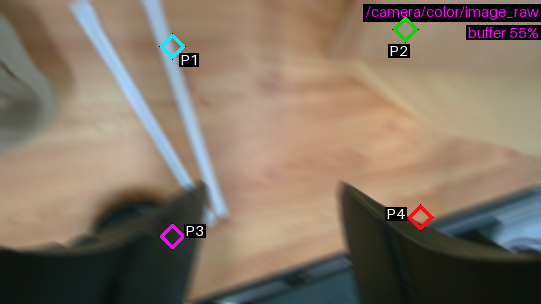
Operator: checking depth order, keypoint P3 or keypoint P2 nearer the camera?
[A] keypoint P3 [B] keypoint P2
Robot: A
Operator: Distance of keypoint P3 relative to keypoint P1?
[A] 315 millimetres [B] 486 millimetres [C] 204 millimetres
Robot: C
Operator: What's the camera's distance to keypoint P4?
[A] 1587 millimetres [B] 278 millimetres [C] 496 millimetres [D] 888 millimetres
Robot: C
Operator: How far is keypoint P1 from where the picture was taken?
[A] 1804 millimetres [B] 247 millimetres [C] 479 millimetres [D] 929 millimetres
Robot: B
